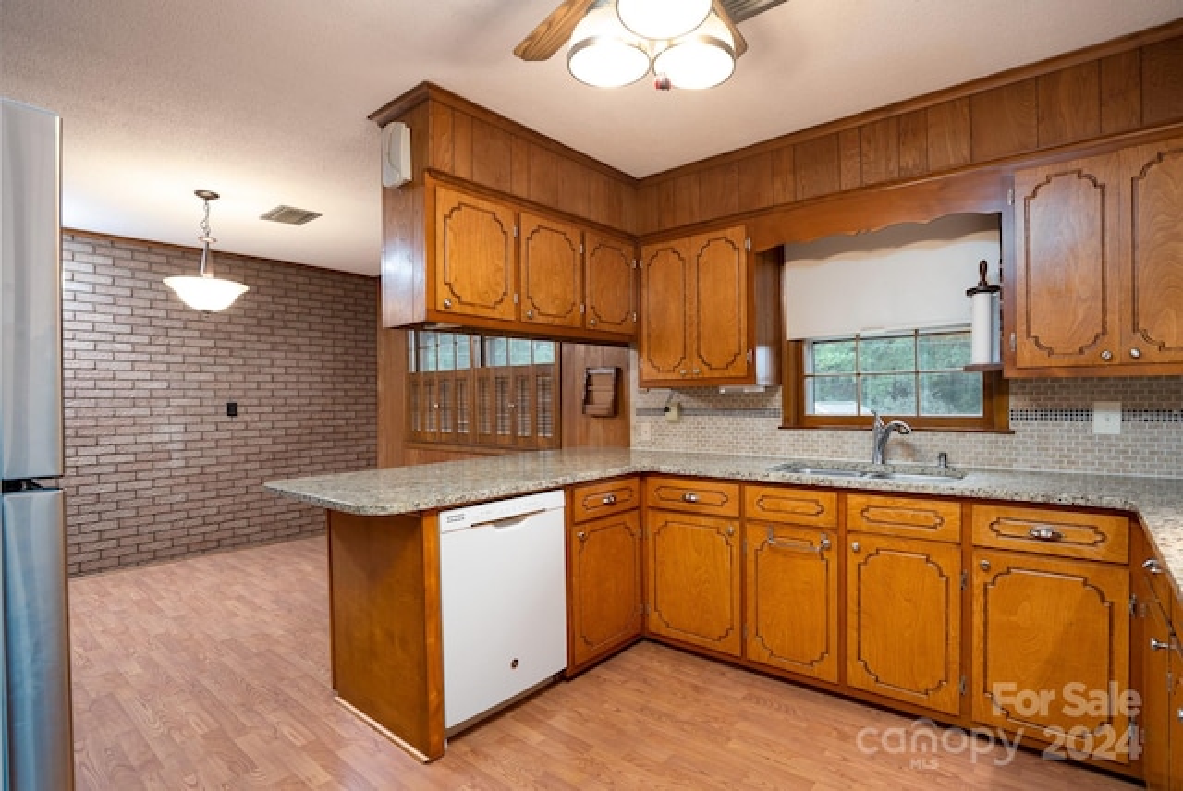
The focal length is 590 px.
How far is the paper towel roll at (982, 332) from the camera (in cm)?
242.6
